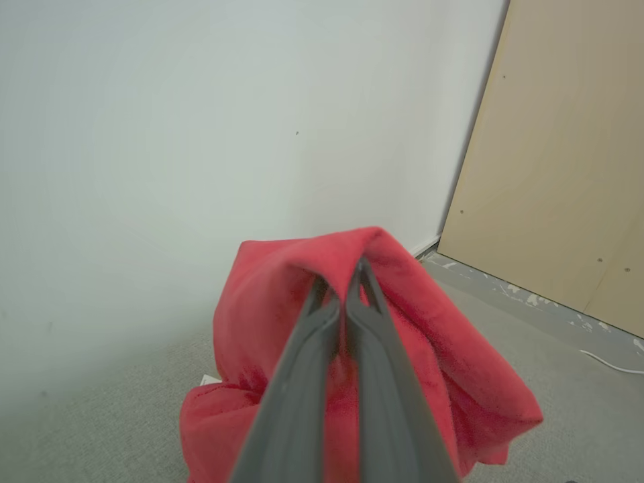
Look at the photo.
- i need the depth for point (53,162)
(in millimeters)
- I'd estimate 351 mm.
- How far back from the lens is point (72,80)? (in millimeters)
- Point (72,80) sits about 337 mm away.
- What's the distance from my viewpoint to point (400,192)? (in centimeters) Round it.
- Approximately 90 cm.
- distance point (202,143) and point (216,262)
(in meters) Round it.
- They're about 0.19 m apart.
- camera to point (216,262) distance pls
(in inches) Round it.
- 22 in, roughly.
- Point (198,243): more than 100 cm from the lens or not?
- no
